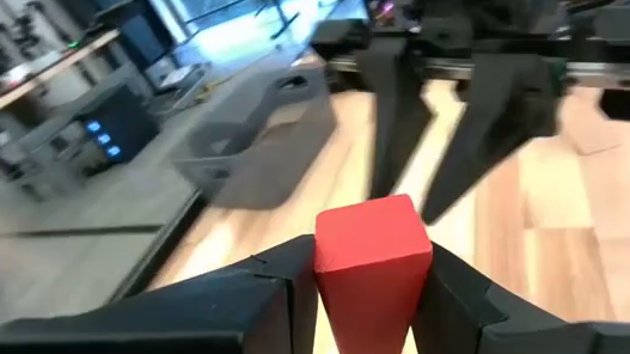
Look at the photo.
Guess how far point (53, 306) is from the lens. [mm] Roughly is fine.
2072 millimeters
distance camera point (384, 99)
[mm] Roughly is fine.
201 millimeters
checking depth order, point (398, 171) or point (493, 113) nearer the camera?
Point (493, 113)
the depth at point (399, 145), in mm? Roughly is fine.
201 millimeters
How far apart are point (493, 113) and point (122, 60) in real space, point to point, in mm? Roughly is fine.
4250 millimeters
